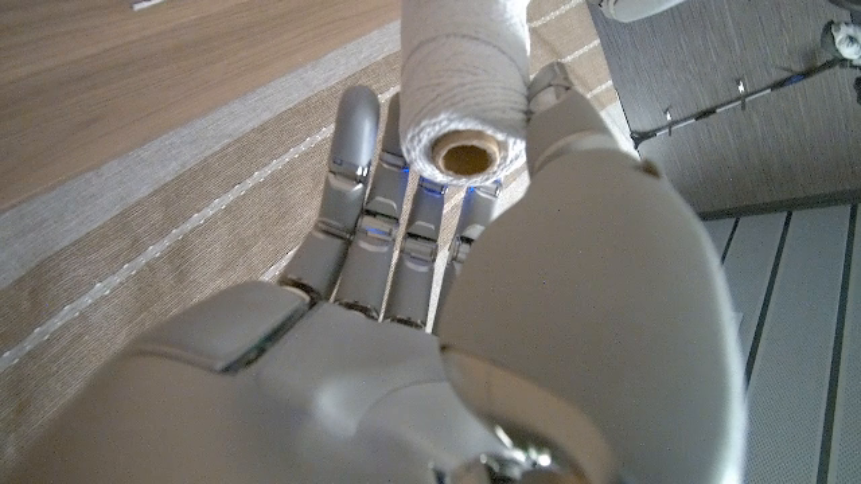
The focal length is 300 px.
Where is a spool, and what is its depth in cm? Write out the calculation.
Position in the image: (464, 78)
Edges: (400, 92), (528, 92)
Span in the image = 528 - 400 = 128 px
Real span ≈ 4.3 cm
Depth = focal length * real span / span in the image = 300 * 4.3 / 128 = 10.1 cm
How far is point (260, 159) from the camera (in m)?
0.41
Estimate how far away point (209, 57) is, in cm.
30.4
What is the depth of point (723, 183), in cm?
163.5
